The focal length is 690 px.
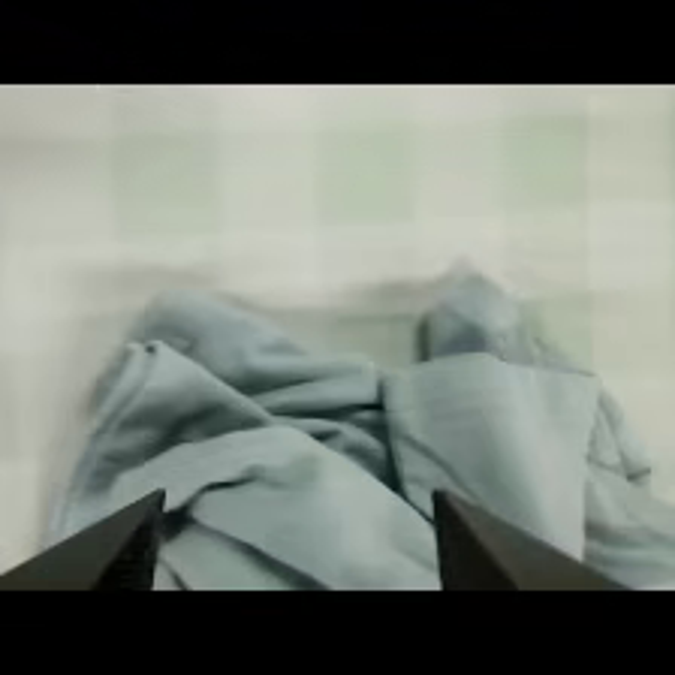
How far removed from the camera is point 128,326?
278 millimetres

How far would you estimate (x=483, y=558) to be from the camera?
0.522 ft

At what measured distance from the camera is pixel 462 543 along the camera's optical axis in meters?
0.171

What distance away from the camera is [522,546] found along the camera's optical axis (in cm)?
15.3

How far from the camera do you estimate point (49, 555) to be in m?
0.147

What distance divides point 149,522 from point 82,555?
3.1cm

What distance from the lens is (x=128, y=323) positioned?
0.911 feet

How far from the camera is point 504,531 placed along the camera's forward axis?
163 mm

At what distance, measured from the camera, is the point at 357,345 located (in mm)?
298

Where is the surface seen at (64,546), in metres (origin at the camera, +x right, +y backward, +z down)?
(-0.050, -0.151, 0.038)

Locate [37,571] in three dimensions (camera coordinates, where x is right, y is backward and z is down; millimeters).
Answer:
(-51, -139, 40)

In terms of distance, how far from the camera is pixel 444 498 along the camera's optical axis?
0.621 feet

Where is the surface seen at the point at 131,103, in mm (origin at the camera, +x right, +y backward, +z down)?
(-64, -272, -107)
